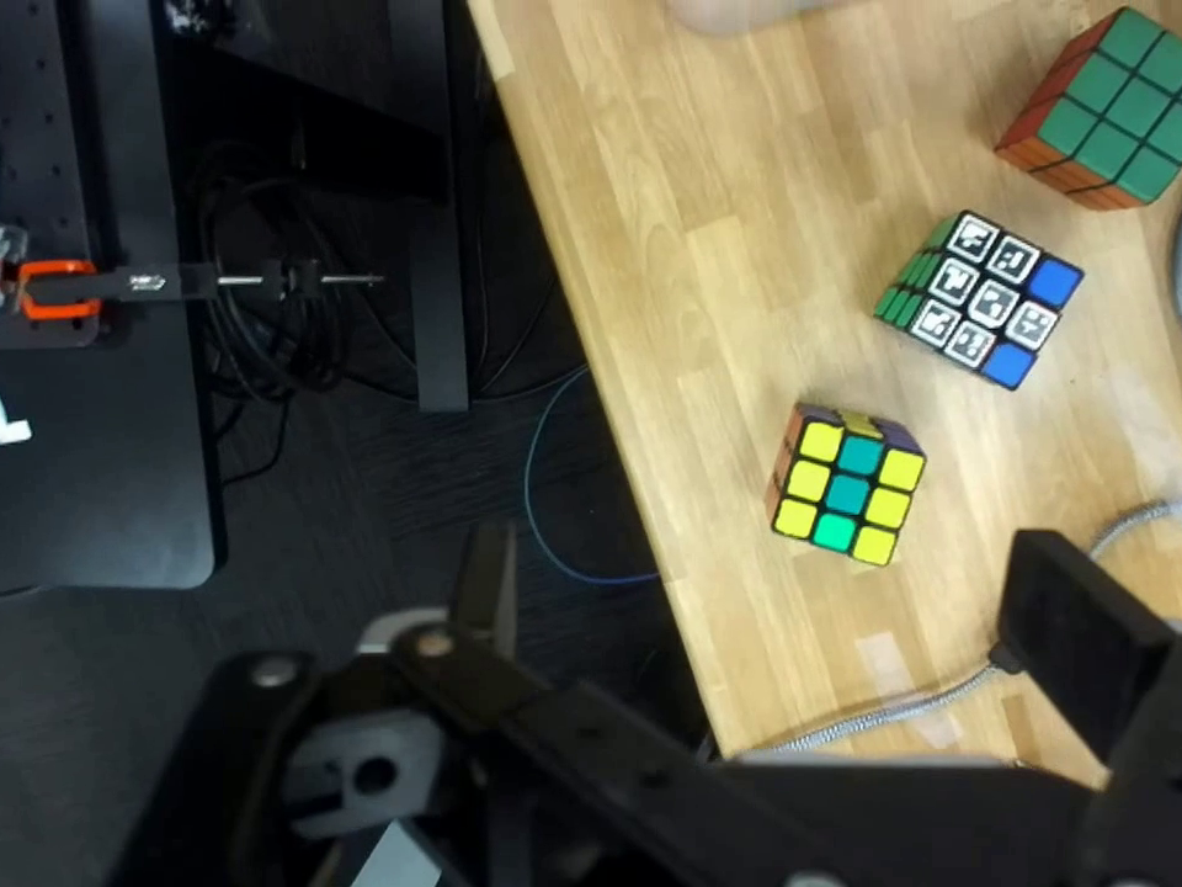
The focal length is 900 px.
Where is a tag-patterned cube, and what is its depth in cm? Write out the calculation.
Location: (976, 297)
Edges: (946, 355), (1012, 234)
Size in pixels = √((1012 - 946)² + (355 - 234)²) = 138 px
Actual size ≈ 5.4 cm
Distance from the camera = focal length · actual size / size in pixels = 900 · 5.4 / 138 = 35.2 cm
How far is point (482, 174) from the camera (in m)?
1.17
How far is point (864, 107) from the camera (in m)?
0.42
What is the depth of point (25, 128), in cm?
45.6
